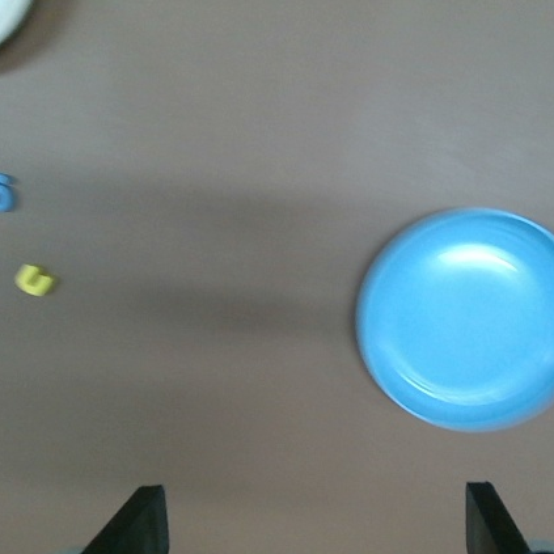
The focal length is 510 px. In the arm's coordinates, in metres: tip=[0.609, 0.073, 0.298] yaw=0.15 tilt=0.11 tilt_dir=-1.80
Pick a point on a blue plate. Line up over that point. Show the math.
Blue plate: pixel (474, 304)
Where the gripper would land: (349, 298)
Offset right in the image ~ 0.110 m
Offset up in the image ~ -0.006 m
Image right, in the arm's axes = (cos(yaw), sin(yaw)) = (cos(0.15), sin(0.15)) = (0.989, 0.149)
Image up, in the arm's axes = (-sin(yaw), cos(yaw)) = (-0.149, 0.989)
Move = offset right * image right + offset up * image up = 0.110 * (0.989, 0.149) + (-0.006) * (-0.149, 0.989) = (0.110, 0.010) m
New position = tip + move = (0.609, 0.073) + (0.110, 0.010) = (0.719, 0.083) m
Length of the move = sqrt(0.110**2 + 0.010**2) = 0.110 m
Lined up before moving (within 0.02 m)? 0.110 >= 0.02, so no
